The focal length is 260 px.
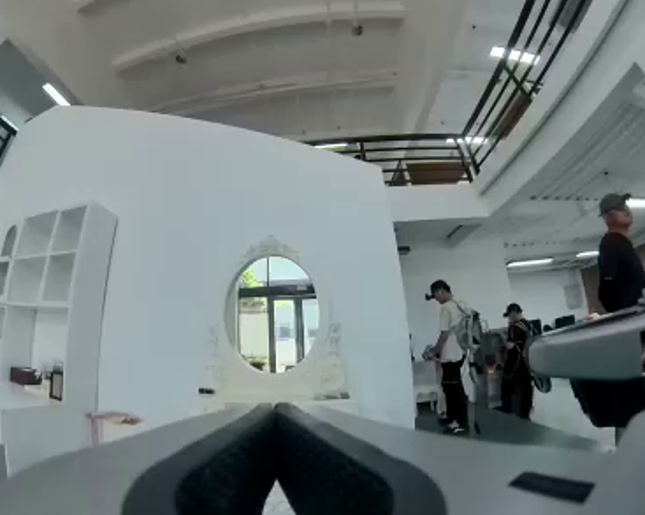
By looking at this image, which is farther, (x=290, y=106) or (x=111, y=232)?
(x=290, y=106)

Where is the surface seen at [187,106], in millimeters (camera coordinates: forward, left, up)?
(4689, 2728, 3257)

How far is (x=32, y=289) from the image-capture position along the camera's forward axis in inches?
39.53

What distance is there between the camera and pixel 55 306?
0.956 meters

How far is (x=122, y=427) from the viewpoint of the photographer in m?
0.979

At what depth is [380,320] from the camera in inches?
47.91

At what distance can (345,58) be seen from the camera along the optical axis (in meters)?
4.494

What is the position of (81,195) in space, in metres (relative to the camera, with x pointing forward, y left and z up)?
(1.459, 1.768, 0.491)

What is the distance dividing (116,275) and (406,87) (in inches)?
230.02

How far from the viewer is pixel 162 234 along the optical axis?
1353 mm

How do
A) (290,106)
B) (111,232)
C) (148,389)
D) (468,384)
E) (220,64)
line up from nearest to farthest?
(148,389) < (111,232) < (468,384) < (220,64) < (290,106)

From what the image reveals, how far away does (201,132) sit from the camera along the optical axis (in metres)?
1.608

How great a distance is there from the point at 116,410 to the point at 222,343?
2.511 ft

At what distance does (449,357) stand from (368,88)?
522.6cm

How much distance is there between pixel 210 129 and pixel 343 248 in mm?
1246

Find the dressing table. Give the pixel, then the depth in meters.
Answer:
(271, 382), 1.087 meters

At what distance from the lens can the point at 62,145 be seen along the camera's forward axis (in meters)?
1.652

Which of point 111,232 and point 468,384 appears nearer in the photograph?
point 111,232
